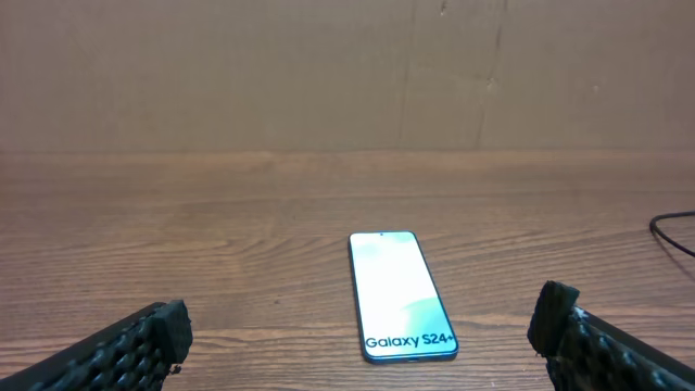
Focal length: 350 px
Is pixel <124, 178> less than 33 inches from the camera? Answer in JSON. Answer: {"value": true}
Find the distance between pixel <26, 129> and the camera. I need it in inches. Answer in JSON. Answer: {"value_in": 21.3}
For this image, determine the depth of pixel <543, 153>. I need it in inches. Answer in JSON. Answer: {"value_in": 24.8}
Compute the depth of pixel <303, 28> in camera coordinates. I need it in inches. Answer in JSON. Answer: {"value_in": 20.4}
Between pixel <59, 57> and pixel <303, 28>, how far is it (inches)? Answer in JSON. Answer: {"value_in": 13.8}
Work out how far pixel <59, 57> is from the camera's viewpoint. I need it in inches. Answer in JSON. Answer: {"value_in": 19.6}
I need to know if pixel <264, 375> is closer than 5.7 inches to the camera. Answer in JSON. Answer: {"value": false}
